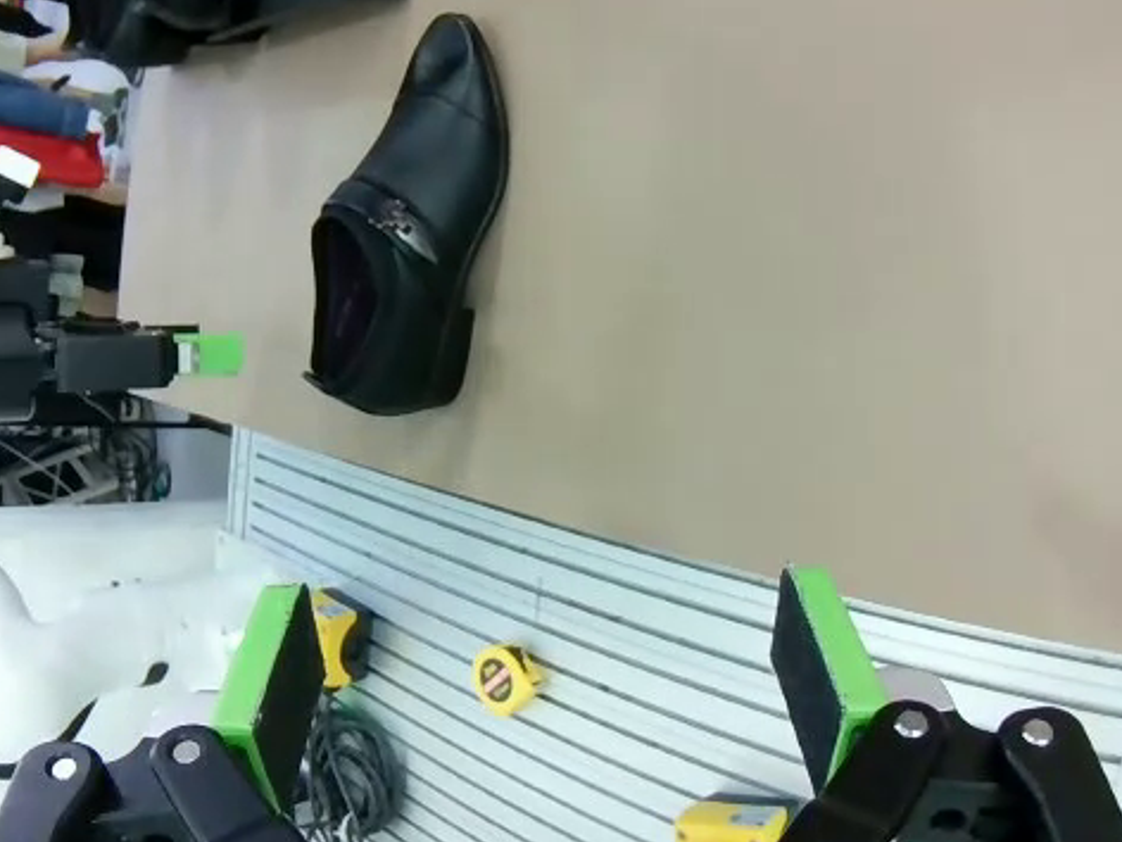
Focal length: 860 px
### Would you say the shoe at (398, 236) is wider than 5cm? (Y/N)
Y.

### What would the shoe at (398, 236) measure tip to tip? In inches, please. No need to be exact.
About 11in.

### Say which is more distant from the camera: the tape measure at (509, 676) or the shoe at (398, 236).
The more distant is the tape measure.

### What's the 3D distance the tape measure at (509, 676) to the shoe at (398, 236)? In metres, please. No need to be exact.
Estimated: 0.40m.

